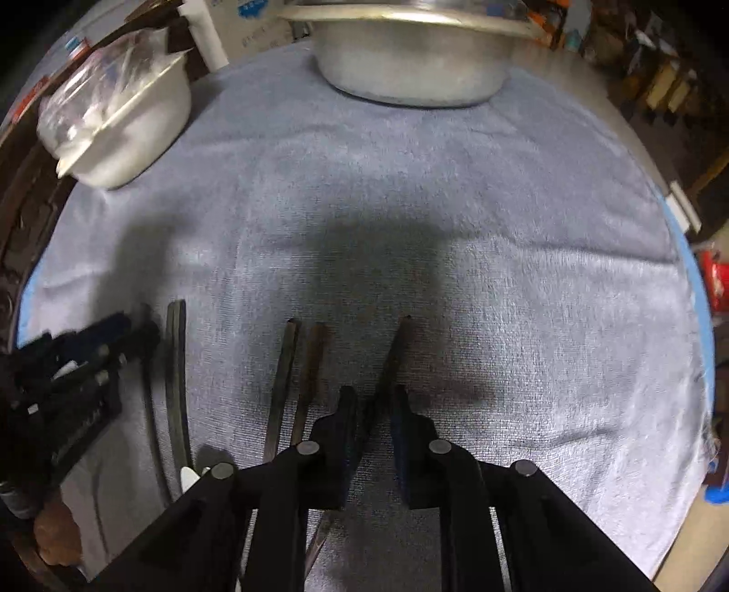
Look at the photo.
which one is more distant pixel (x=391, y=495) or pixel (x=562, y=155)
pixel (x=562, y=155)
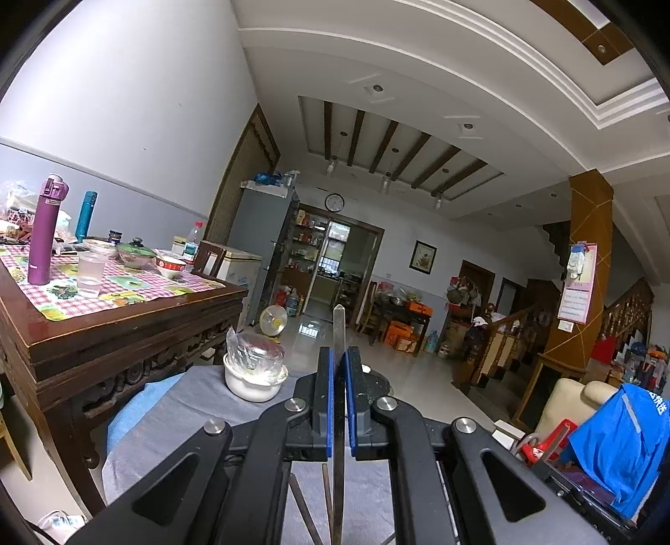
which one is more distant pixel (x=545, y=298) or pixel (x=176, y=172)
pixel (x=545, y=298)
